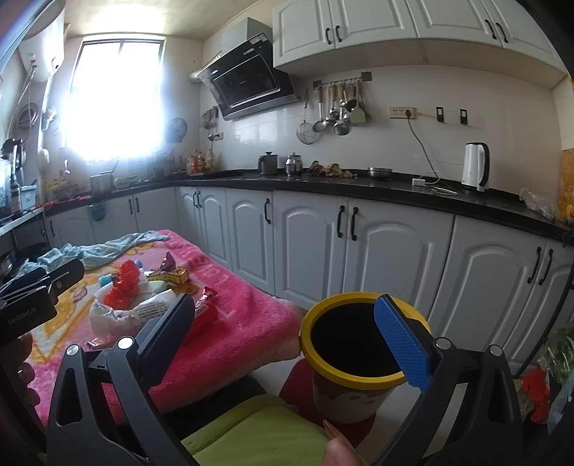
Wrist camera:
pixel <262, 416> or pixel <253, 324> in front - Pixel <262, 416>
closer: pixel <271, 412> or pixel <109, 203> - Pixel <271, 412>
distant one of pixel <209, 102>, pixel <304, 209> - Pixel <209, 102>
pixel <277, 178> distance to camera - 107.5 centimetres
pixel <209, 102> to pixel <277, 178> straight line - 184.0 centimetres
